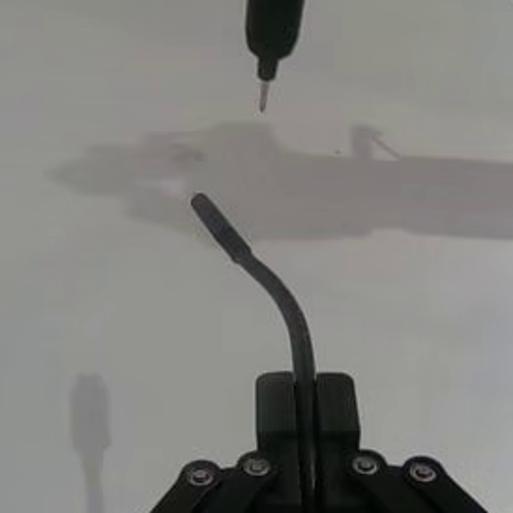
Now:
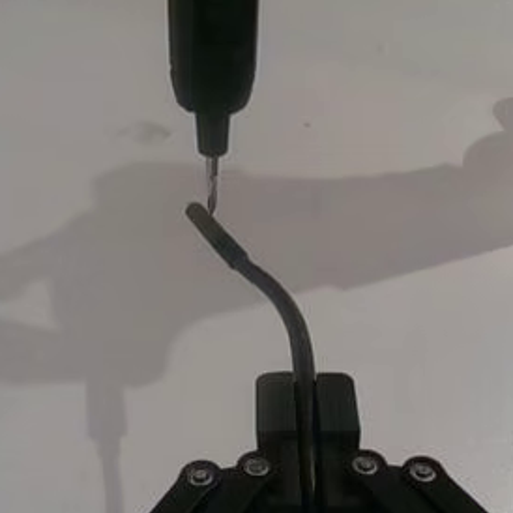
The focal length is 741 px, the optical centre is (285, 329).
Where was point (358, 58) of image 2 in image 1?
[389, 85]
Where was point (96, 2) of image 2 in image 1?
[136, 22]
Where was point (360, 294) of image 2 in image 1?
[383, 317]
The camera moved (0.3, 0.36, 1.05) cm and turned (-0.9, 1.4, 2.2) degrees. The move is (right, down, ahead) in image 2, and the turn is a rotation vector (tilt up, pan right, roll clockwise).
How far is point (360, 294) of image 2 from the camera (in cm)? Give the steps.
Match in image 1: (383, 317)
Lens distortion: small
Without the rotation = (383, 317) rotated by (0.9, -1.4, -2.2) degrees = (364, 302)
Parallax in y = 302 - 294 = 8 px, too small to triangulate
Estimated depth ≈ 34.8 cm
